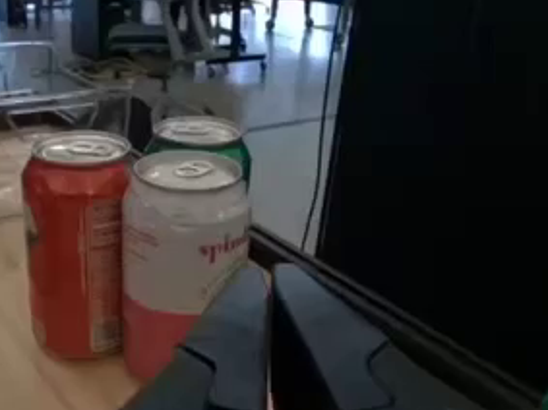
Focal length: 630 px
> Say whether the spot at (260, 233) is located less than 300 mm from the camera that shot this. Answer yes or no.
no
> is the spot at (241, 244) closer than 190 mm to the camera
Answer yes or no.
no
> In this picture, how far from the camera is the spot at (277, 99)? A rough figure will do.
~3532 mm
